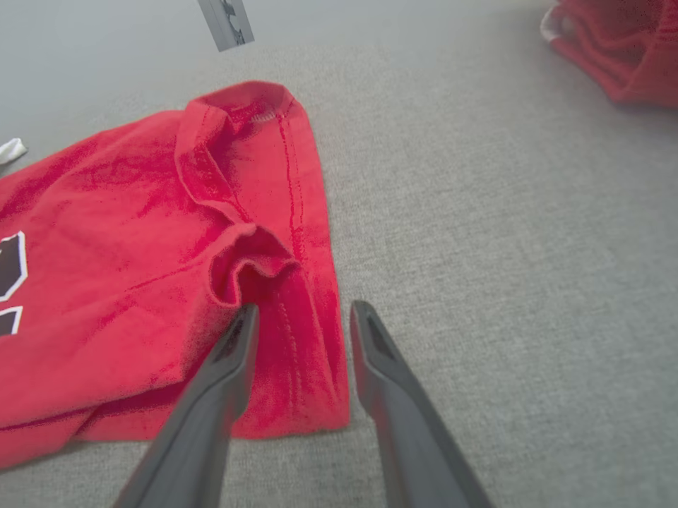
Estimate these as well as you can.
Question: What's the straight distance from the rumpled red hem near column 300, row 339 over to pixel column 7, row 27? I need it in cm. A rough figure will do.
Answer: approx. 80cm

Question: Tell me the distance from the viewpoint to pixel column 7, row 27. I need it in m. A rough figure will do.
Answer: approx. 0.54m

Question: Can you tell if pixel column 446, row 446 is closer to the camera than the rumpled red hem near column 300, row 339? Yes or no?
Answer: yes

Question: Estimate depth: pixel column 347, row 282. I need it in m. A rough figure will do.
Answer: approx. 0.14m

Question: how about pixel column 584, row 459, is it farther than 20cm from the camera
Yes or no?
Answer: no

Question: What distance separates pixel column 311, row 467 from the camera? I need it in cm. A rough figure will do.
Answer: approx. 11cm

